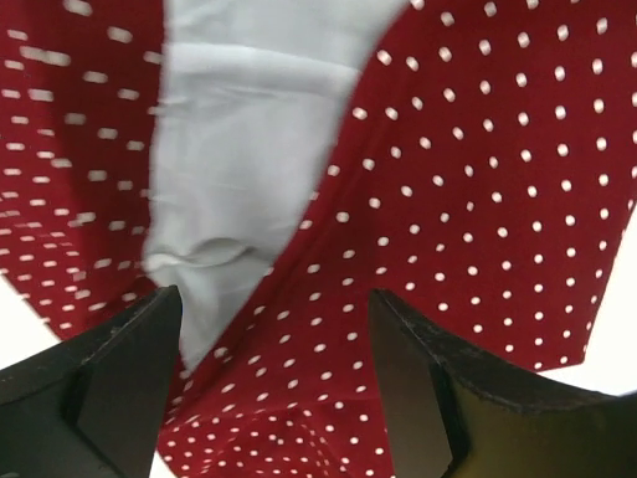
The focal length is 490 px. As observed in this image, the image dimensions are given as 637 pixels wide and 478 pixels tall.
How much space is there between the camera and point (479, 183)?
0.181 metres

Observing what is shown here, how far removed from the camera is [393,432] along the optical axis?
11.9 centimetres

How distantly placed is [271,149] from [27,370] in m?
0.108

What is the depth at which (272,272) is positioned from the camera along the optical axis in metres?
0.187

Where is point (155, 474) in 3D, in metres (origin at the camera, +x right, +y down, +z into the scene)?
(-0.107, 0.155, 0.310)

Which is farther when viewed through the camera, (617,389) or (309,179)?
(617,389)

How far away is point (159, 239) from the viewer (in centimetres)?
18.7

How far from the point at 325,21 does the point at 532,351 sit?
0.159 meters

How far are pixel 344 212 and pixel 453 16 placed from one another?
0.238 ft

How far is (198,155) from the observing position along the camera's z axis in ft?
0.561

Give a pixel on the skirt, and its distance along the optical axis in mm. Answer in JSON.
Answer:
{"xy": [487, 150], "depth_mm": 176}

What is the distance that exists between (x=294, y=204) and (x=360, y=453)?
0.420 ft

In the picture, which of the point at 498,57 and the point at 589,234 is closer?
the point at 498,57

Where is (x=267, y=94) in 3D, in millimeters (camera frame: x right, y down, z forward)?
(-17, -48, 162)

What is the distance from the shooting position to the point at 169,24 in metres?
0.153

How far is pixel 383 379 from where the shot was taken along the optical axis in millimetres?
130

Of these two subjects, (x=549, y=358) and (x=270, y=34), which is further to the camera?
(x=549, y=358)

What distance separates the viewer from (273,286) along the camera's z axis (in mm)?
189
